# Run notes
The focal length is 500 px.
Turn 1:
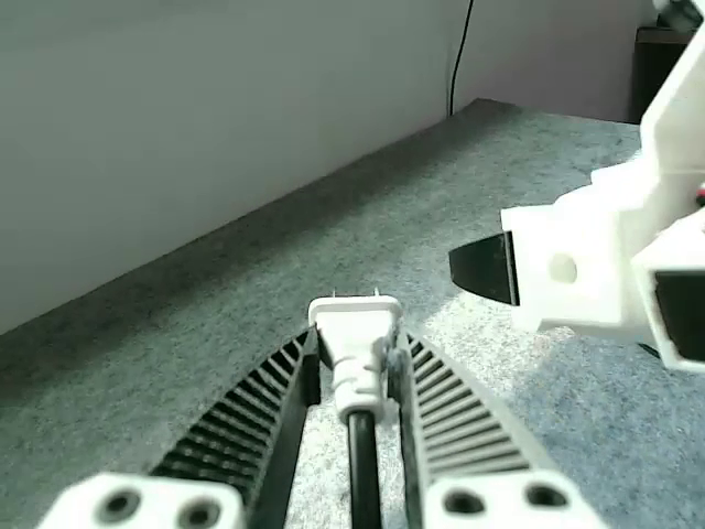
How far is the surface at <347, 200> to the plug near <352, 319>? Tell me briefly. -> About 42.8 cm, straight-line.
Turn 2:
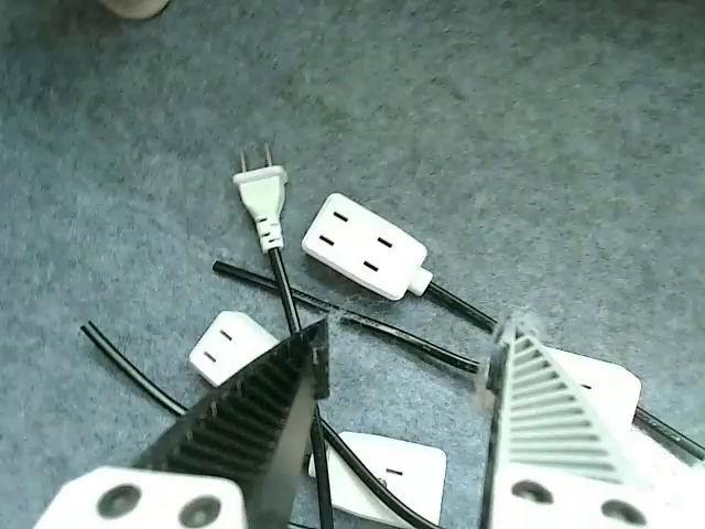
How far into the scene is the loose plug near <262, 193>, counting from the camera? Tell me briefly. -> Roughly 23.4 cm.
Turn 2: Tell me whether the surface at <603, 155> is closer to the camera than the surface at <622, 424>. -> No.
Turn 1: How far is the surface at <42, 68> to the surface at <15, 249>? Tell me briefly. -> Around 14.9 cm.
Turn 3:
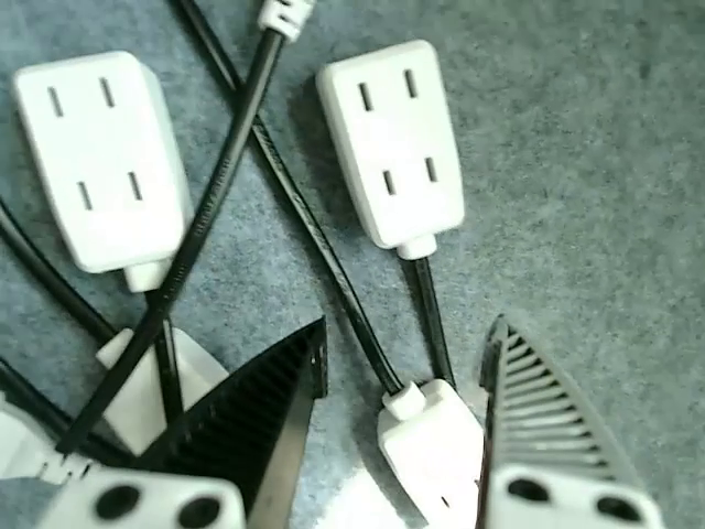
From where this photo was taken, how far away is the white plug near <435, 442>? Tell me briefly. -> It's about 15.3 cm away.
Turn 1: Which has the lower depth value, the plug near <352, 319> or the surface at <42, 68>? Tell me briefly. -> The plug near <352, 319> is closer to the camera.
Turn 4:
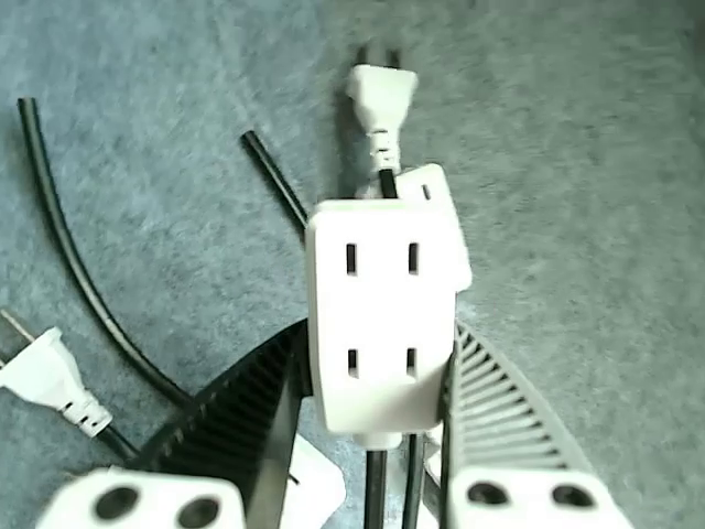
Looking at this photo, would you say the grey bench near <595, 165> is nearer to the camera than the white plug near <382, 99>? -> No.
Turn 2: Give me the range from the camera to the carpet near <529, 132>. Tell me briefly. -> Depth: 23.0 cm.
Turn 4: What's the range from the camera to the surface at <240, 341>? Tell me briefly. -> About 19.1 cm.
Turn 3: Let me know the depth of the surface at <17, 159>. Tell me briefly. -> Approximately 13.7 cm.
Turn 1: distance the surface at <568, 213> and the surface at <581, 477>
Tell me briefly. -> That's roughly 15.9 cm.
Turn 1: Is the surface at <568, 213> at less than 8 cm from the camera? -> No.
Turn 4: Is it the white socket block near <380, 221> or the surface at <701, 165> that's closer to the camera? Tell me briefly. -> The white socket block near <380, 221> is nearer.
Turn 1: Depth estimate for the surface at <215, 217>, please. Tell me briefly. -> 52.8 cm.
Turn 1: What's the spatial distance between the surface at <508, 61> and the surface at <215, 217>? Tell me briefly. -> Close to 52.7 cm.
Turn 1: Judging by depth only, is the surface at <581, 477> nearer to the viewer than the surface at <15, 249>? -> Yes.
